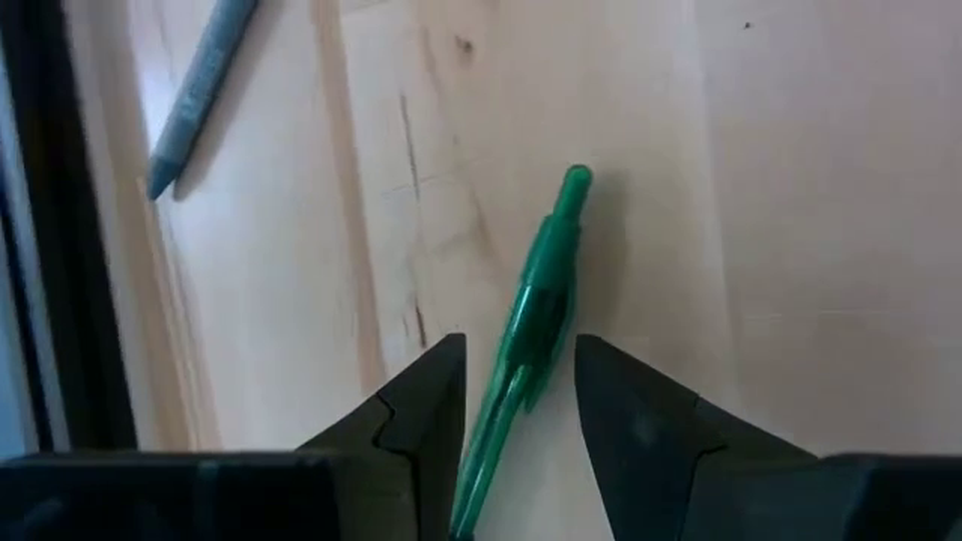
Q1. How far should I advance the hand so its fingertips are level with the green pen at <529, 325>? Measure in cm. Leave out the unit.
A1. 0.5

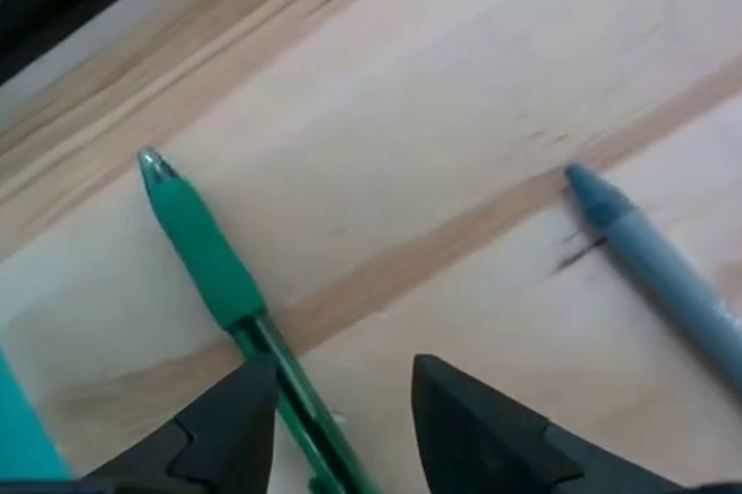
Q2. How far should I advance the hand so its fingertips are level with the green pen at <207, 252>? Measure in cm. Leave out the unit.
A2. 1.5

